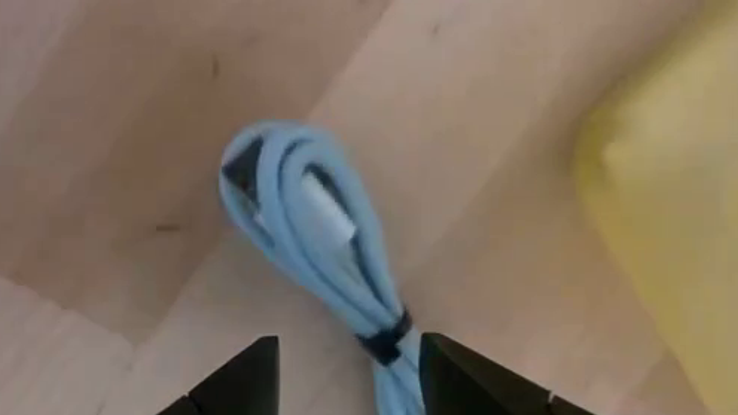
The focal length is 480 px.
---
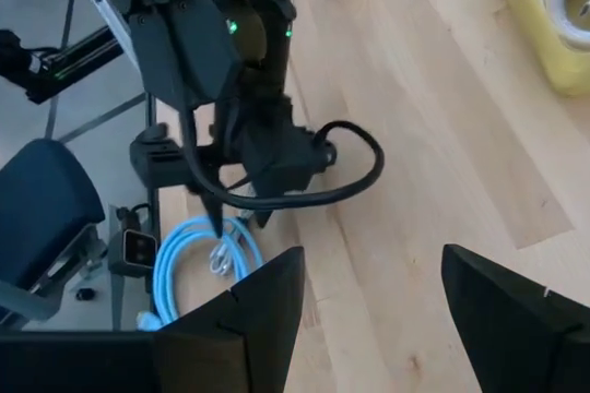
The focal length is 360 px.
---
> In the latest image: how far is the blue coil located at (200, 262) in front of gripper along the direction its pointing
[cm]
27.3 centimetres
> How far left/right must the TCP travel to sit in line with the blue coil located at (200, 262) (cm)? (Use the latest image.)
17.6 centimetres left
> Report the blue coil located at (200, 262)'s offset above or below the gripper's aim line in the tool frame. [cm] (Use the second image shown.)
16.4 centimetres down
